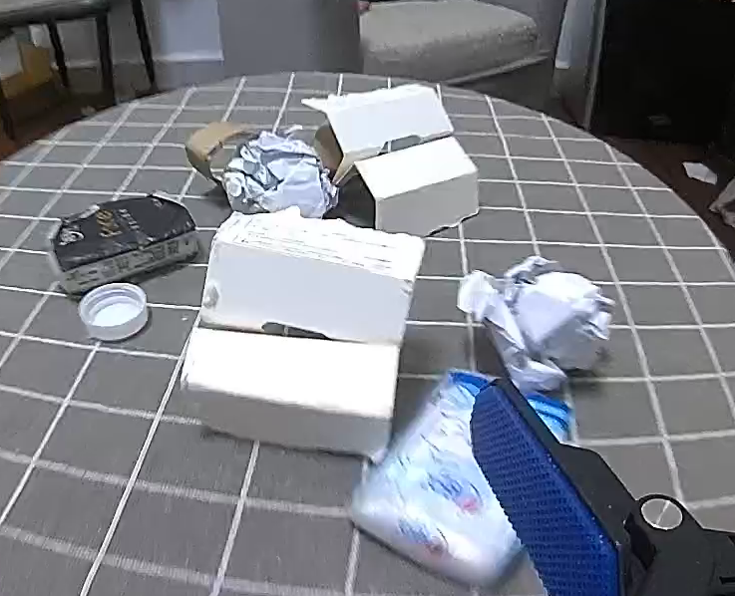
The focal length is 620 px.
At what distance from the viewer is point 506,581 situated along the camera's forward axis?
183mm

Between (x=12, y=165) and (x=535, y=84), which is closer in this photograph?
(x=12, y=165)

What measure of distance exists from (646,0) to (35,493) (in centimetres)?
164.7

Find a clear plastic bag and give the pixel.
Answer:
(435,487)

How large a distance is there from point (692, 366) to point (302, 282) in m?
0.184

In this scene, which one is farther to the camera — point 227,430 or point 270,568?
point 227,430

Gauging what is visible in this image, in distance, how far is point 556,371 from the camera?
0.226m

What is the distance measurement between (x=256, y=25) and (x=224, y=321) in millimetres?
1008

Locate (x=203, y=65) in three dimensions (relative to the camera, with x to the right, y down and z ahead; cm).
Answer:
(-48.3, -70.7, 171.9)

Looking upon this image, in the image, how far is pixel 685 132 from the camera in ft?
5.177

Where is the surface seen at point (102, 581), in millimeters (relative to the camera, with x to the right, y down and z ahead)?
(-80, 96, 172)

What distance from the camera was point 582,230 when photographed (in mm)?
334

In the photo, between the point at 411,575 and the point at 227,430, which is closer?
the point at 411,575

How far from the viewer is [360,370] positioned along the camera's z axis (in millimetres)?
208

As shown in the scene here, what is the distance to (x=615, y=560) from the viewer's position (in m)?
0.075

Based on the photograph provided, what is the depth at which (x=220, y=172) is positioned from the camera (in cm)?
32.7

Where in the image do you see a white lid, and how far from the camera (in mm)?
[113, 310], 263 mm

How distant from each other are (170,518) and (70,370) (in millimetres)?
89

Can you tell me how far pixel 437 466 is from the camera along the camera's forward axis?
19.4cm

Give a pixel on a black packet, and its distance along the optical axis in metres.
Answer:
[126,243], 0.277 metres
